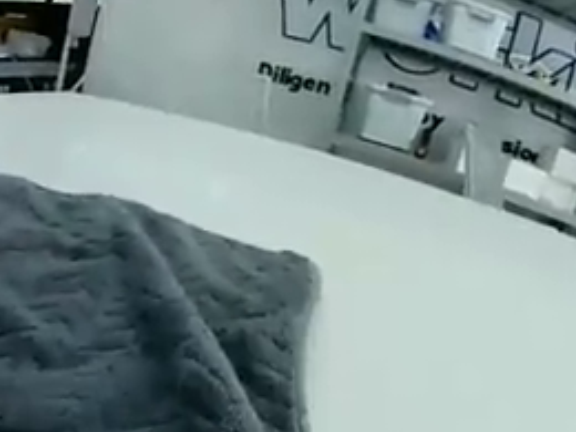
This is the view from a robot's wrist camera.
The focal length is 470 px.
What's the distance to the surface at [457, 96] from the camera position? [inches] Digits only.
98.7

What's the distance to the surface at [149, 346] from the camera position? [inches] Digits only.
8.9

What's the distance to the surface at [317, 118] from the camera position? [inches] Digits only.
104.8

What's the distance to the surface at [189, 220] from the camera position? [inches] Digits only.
17.7

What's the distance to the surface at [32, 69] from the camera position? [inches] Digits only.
92.4

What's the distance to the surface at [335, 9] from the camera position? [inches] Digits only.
100.2

